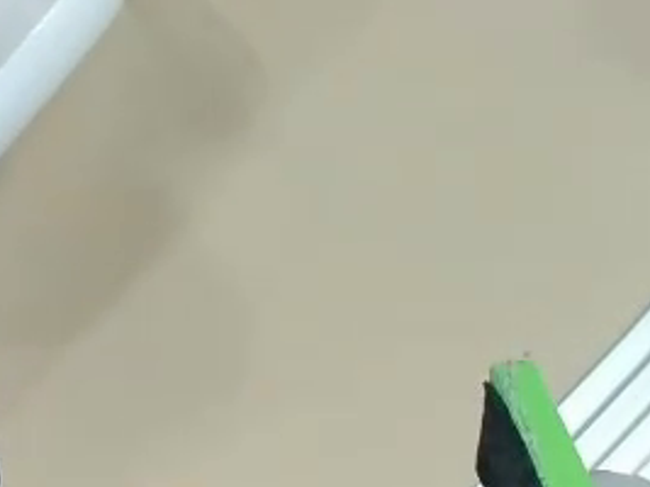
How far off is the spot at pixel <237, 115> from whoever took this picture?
51.1 cm
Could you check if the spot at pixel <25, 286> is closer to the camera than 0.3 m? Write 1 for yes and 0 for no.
0
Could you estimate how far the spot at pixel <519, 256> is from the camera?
51.3 cm
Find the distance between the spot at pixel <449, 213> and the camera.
51.2 cm
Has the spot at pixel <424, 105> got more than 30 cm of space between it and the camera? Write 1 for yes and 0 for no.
1
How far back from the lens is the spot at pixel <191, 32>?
51.1 cm
